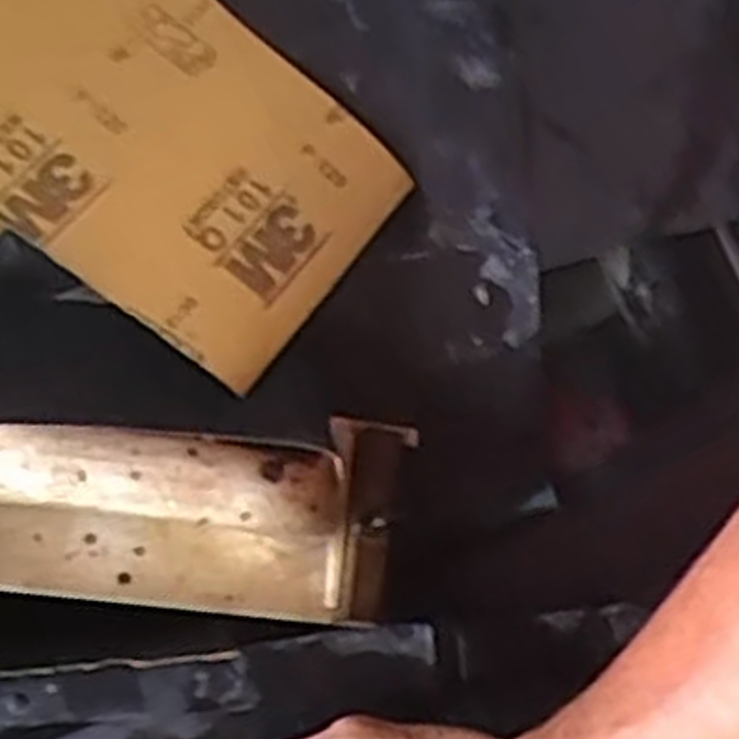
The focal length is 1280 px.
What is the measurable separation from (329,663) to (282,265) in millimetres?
153

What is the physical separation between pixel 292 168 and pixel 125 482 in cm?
16.3

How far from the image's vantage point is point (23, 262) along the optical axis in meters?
0.498

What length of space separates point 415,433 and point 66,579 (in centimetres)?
15.0

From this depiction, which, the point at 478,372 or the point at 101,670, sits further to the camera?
the point at 478,372

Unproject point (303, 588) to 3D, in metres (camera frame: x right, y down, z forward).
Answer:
(-0.026, 0.085, 0.492)

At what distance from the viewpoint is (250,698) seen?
46.0 centimetres

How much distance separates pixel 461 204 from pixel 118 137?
14.9cm

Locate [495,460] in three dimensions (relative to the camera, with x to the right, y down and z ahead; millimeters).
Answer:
(53, 38, 540)

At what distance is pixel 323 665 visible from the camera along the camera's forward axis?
1.552ft

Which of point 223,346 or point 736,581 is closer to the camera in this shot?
point 736,581

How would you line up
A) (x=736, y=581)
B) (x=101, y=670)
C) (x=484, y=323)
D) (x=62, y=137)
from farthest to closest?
(x=484, y=323) > (x=62, y=137) > (x=101, y=670) > (x=736, y=581)

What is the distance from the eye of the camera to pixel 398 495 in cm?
51.0

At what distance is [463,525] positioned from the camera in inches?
20.94

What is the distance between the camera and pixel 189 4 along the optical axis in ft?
1.783

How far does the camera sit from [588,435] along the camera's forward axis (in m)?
0.560

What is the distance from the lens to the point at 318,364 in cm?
49.7

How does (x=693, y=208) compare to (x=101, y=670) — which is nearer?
(x=101, y=670)

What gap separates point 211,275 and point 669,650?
0.742 ft

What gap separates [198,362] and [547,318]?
0.555 feet

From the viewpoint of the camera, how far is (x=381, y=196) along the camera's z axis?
0.537m

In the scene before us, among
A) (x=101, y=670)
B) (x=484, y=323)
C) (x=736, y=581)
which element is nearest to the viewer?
(x=736, y=581)

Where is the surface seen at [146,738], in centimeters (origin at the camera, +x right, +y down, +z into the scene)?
(-8.6, 14.2, 48.5)
